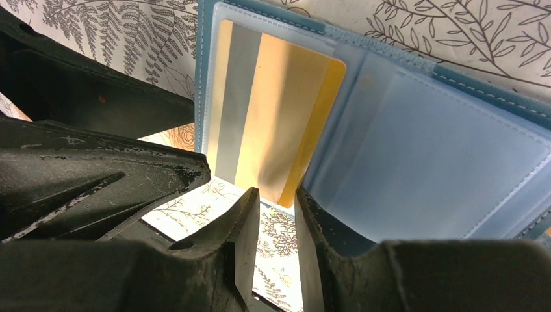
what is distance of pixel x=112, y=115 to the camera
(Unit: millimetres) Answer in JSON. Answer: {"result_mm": 147}
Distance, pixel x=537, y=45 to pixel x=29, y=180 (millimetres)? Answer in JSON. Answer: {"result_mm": 170}
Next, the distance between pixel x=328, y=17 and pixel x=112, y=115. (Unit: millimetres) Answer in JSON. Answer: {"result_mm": 118}
